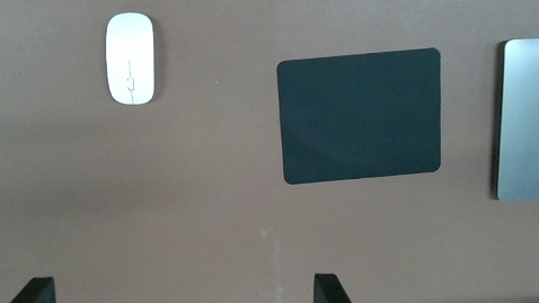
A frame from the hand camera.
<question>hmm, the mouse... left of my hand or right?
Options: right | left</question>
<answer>left</answer>
